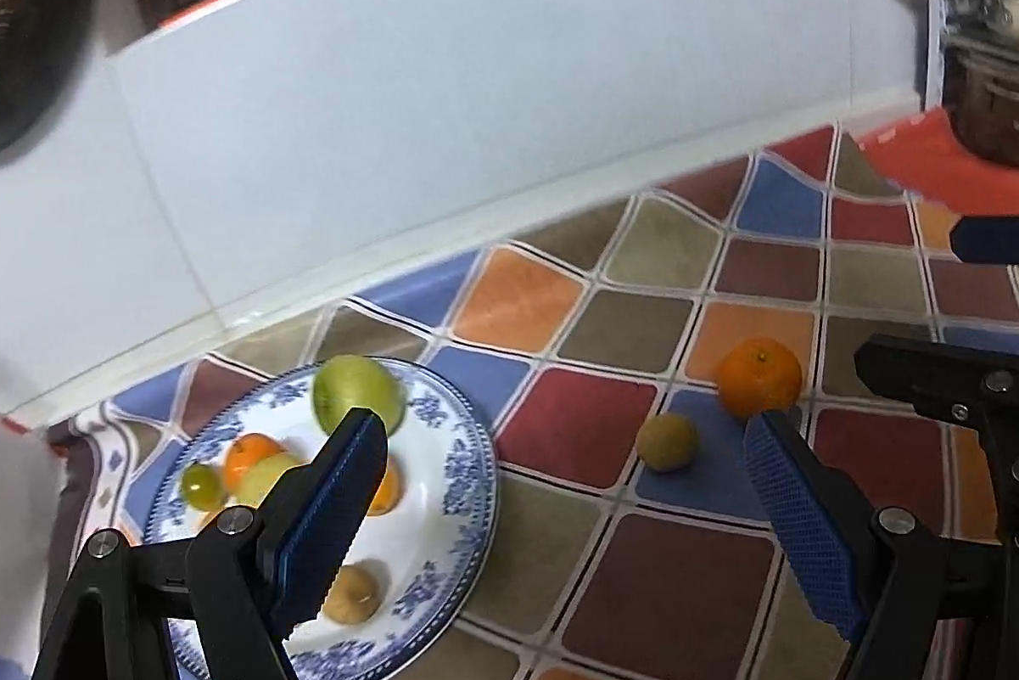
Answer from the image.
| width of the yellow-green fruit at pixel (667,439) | 3 cm |
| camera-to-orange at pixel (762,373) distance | 22 cm |
